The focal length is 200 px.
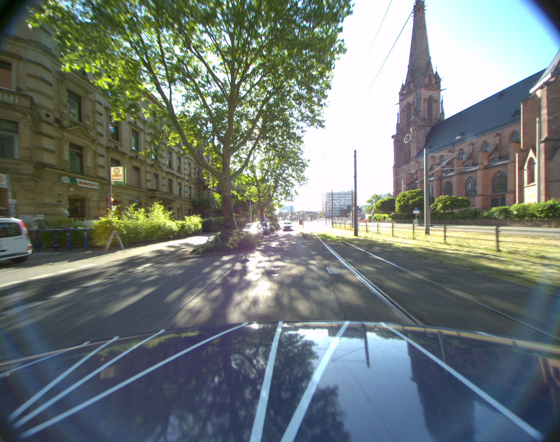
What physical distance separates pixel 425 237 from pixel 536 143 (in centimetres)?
2997

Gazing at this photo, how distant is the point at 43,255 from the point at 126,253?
3.93 metres

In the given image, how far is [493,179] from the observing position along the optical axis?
41485 millimetres

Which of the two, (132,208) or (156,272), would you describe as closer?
(156,272)

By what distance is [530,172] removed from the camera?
29.8m

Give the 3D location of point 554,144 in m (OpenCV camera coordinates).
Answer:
(36.77, -10.53, 26.47)

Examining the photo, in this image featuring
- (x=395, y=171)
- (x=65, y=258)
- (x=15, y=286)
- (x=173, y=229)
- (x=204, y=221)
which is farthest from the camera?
(x=395, y=171)

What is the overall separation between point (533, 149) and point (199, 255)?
46.6 meters

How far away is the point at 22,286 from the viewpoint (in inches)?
198

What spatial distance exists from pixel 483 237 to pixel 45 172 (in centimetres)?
2571

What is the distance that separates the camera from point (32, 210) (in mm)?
12113

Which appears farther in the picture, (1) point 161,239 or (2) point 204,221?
(2) point 204,221

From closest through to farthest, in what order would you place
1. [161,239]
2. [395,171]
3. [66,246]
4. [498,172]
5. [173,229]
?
[66,246] < [161,239] < [173,229] < [498,172] < [395,171]

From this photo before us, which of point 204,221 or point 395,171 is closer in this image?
point 204,221

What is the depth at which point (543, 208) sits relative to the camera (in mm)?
22797

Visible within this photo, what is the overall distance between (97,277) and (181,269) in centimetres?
225

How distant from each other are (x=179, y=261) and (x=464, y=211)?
4329cm

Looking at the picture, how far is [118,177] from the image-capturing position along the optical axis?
1166 centimetres

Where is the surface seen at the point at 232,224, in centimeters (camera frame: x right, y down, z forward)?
(-307, 10, 1232)

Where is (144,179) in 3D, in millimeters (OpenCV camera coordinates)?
(-15022, -4862, 21655)

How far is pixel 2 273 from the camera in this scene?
21.8 ft

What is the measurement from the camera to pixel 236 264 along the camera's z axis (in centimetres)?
765

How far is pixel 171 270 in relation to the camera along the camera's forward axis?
6.68m
